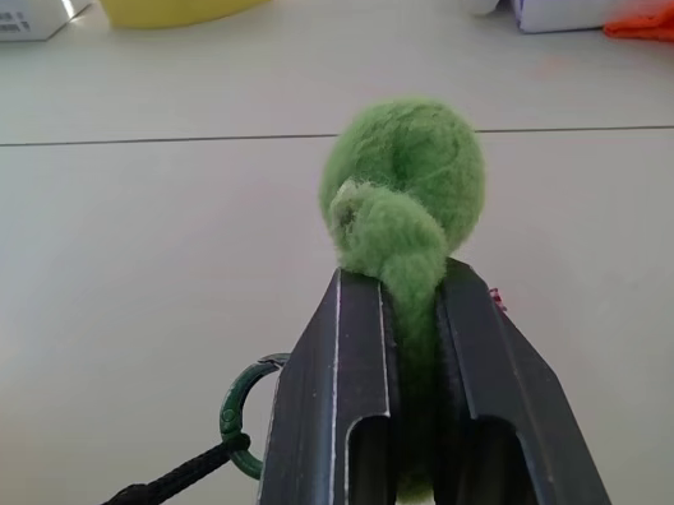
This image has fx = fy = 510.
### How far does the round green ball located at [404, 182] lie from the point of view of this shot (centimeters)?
Its depth is about 8.9 cm.

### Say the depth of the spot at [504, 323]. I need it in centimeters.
Around 6.6 cm.

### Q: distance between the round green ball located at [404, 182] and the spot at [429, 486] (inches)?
Around 1.9 in, point to point.

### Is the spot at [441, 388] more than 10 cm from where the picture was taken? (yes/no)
No.

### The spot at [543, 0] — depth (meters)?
Roughly 0.331 m.

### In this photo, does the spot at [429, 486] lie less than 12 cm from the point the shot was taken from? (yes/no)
Yes.

